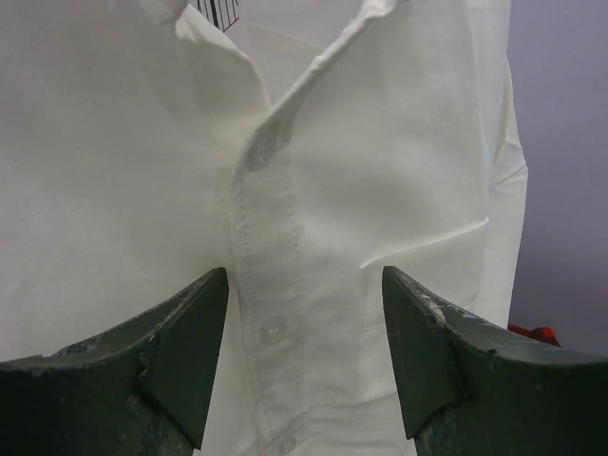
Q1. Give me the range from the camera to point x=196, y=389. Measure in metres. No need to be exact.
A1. I'd say 0.11 metres.

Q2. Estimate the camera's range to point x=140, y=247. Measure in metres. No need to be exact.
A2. Looks like 0.14 metres.

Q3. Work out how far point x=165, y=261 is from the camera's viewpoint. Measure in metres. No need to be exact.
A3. Close to 0.14 metres.

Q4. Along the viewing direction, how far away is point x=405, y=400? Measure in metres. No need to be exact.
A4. Its depth is about 0.12 metres.

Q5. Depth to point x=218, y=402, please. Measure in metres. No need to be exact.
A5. About 0.17 metres from the camera.

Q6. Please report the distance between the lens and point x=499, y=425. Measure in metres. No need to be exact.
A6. Roughly 0.06 metres.

